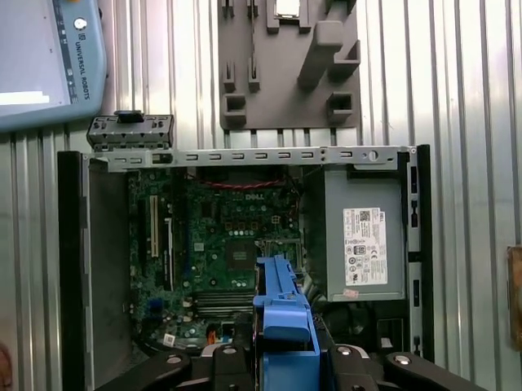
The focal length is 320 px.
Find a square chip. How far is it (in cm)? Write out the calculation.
Location: (240, 250)
Edge pixels: (241, 239), (241, 269)
Size in pixels = 269 - 239 = 30 px
Actual size ≈ 4.3 cm
Distance from the camera = focal length · actual size / size in pixels = 320 · 4.3 / 30 = 45.9 cm
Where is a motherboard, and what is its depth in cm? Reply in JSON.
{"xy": [200, 232], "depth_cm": 45.9}
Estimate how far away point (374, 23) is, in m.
0.485
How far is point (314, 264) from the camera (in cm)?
39.1
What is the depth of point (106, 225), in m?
0.370
